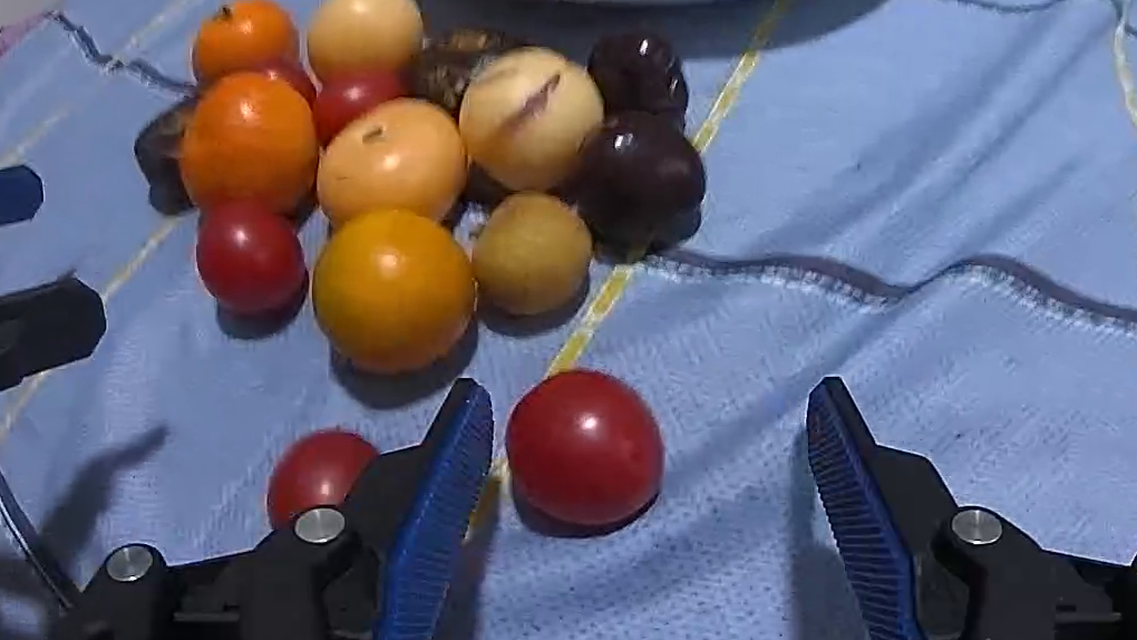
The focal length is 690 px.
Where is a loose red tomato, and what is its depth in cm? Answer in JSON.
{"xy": [584, 447], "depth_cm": 12.0}
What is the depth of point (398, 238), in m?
0.14
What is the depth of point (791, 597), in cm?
11.7
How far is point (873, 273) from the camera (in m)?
0.17
